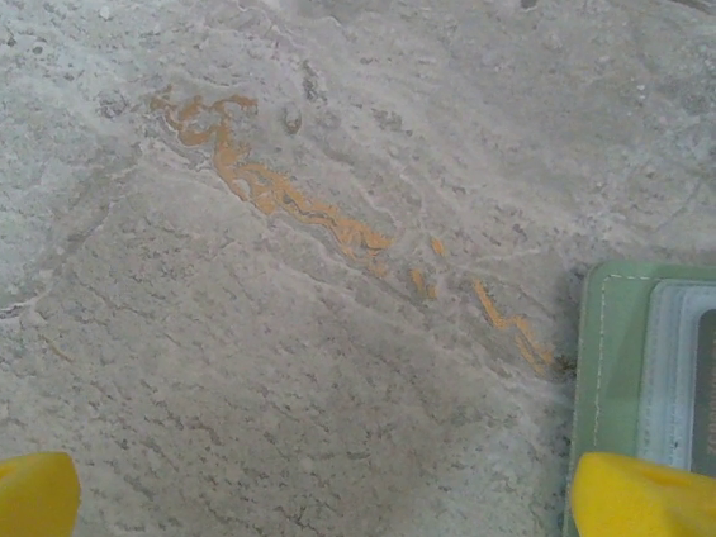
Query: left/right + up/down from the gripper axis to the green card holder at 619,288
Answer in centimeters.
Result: Right: 6.7 cm, up: 2.5 cm.
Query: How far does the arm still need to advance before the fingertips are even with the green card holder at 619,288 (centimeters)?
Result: 3.4 cm.
